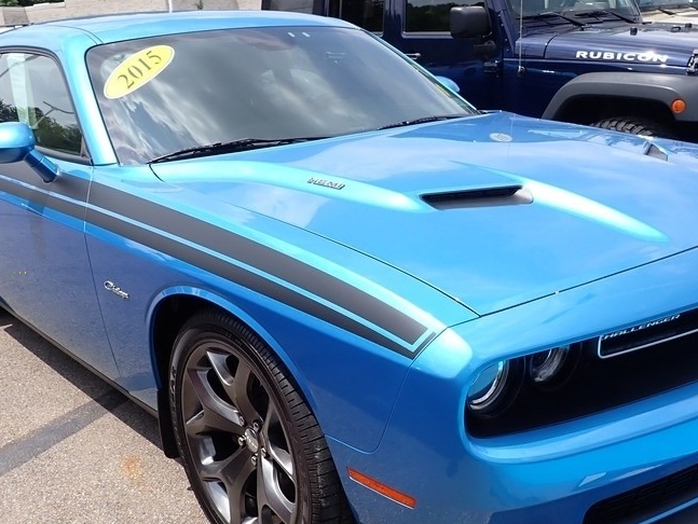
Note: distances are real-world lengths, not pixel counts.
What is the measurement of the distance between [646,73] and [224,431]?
3979 millimetres

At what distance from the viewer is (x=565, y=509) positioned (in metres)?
1.81

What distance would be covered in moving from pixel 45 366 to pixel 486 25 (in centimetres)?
365

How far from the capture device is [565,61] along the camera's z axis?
18.9 ft

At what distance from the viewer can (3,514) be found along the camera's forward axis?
2848 mm

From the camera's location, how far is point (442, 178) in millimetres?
2452

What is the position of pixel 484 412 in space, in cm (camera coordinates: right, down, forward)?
(30, 33, 184)

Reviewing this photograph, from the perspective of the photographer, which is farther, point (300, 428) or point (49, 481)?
point (49, 481)

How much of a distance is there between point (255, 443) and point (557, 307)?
1.00m

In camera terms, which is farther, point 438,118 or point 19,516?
point 438,118

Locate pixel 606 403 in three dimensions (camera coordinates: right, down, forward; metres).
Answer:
(0.57, 0.31, 1.87)

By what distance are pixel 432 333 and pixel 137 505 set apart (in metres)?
1.58

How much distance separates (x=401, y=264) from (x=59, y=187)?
5.23ft

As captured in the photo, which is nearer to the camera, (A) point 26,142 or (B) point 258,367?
(B) point 258,367

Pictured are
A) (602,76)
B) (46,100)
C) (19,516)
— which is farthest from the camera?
(602,76)

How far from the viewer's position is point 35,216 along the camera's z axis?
3192mm

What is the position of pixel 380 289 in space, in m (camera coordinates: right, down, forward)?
(0.07, 0.06, 1.87)

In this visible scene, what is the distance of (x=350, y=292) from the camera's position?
191 cm

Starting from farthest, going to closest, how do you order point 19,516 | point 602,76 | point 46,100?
point 602,76 > point 46,100 > point 19,516

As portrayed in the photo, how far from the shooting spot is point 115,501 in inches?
113

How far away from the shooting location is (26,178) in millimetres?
3255

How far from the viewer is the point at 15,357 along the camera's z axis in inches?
166

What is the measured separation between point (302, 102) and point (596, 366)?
162 cm
